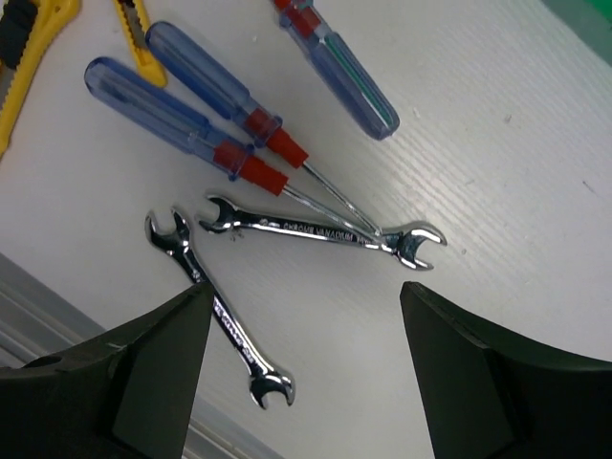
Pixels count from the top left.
Is the gap between the fingertips and the yellow box cutter at (31, 23) smaller than 0.42 meters?
A: No
B: Yes
B
Relative to my fingertips, how far to the side is the screwdriver at (173, 48)?
A: right 0.068 meters
B: left 0.068 meters
B
How far forward of the tool tip is the screwdriver at (173, 48), along the tool axis?
A: 0.119 meters
B: 0.076 meters
A
